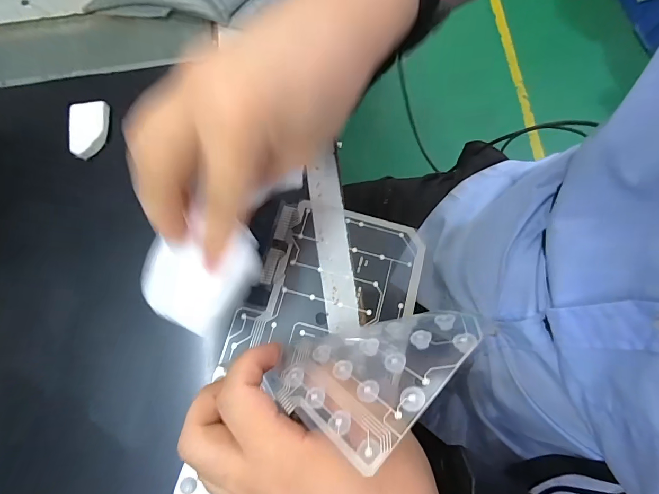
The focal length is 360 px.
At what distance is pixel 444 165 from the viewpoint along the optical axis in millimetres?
1442

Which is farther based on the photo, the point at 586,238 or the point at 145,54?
the point at 145,54

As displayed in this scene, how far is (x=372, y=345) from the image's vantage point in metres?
0.19

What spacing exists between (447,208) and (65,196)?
38.0cm

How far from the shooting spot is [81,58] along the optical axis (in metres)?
0.28

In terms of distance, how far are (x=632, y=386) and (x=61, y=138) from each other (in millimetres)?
398

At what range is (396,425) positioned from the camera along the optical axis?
0.489 ft

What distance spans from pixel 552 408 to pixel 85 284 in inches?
14.82

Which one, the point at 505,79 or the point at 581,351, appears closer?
the point at 581,351

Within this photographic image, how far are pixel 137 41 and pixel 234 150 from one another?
0.22 m

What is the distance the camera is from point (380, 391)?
163 mm

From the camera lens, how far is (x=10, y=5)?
0.31m

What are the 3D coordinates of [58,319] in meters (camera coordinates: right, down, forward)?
(-0.183, 0.049, 0.241)

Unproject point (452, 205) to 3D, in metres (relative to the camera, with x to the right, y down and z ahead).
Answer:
(0.151, -0.051, 0.437)

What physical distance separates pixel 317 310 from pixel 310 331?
1.4 centimetres

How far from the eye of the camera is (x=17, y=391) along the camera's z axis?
22.8 cm

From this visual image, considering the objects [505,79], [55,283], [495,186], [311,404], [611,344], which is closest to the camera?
[311,404]

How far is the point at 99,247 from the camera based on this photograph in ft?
0.82

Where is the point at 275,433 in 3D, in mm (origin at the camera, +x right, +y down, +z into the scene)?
(-24, 84, 161)

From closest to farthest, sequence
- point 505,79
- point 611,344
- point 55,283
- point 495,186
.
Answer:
point 611,344 < point 55,283 < point 495,186 < point 505,79

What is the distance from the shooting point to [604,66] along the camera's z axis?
1274 millimetres

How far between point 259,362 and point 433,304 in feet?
0.85

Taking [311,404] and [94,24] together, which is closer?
[311,404]
